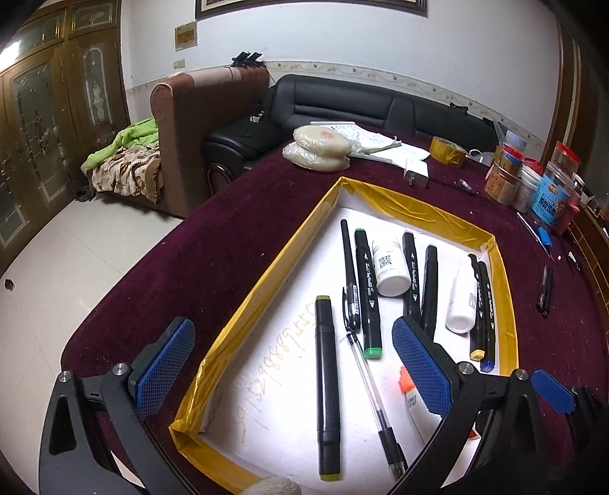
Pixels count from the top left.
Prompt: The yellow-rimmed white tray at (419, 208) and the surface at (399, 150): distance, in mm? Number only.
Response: 326

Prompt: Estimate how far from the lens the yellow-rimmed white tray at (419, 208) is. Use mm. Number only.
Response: 262

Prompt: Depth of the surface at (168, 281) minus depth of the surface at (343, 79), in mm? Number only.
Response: -1145

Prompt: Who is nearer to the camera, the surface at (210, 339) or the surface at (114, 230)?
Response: surface at (210, 339)

